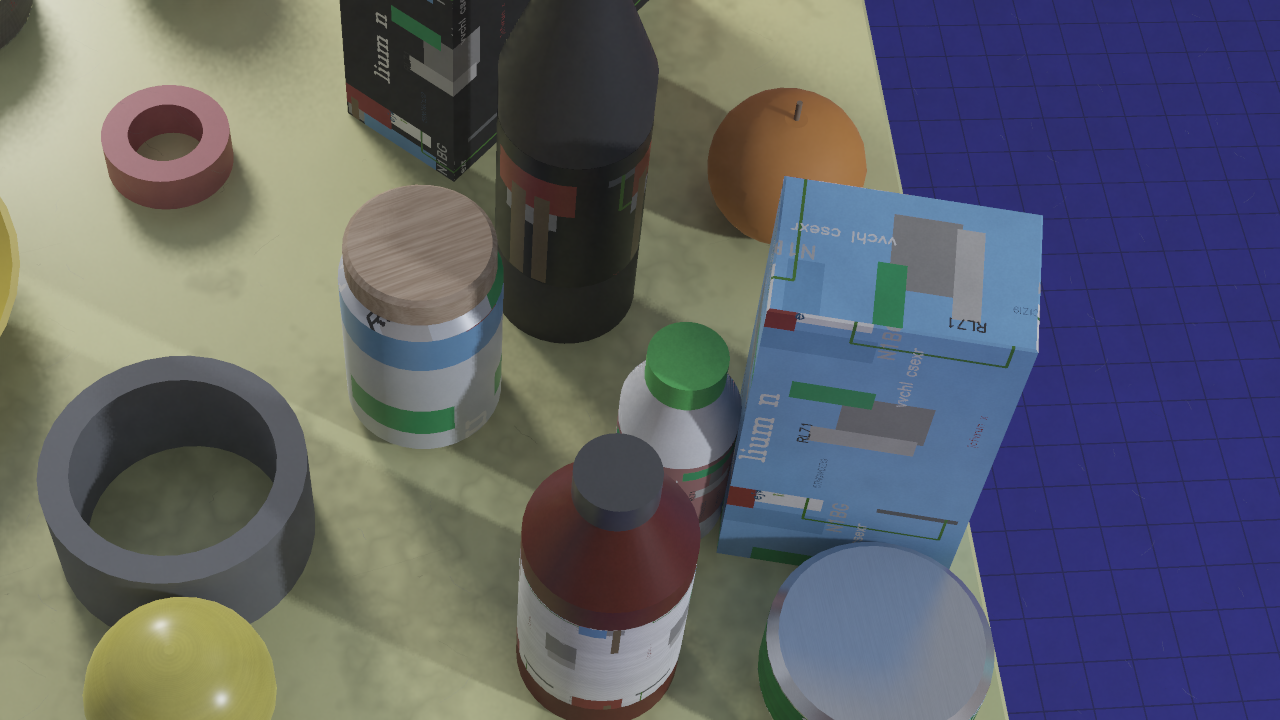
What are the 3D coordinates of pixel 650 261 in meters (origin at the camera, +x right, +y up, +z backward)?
(0.005, 0.043, -0.883)

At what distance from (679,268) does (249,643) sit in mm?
269

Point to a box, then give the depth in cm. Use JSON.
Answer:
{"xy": [879, 371], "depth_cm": 68.6}

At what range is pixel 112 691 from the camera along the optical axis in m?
0.69

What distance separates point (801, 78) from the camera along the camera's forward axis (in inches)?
37.34

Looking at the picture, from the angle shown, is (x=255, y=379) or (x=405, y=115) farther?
(x=405, y=115)

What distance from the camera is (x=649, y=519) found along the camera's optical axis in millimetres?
676

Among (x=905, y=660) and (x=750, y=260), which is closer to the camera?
(x=905, y=660)

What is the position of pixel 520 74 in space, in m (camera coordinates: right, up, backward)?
(-0.043, 0.104, -0.739)

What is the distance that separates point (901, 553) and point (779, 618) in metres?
0.06

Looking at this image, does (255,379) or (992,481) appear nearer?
(255,379)

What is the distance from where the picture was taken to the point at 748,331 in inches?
34.07

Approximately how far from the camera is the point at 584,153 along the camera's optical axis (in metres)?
0.75

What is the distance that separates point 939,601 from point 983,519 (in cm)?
93.5

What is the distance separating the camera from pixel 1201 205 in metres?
1.88

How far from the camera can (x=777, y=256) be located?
67.9 cm

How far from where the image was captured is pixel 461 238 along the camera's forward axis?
755 mm

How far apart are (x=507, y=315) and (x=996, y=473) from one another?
36.34 inches
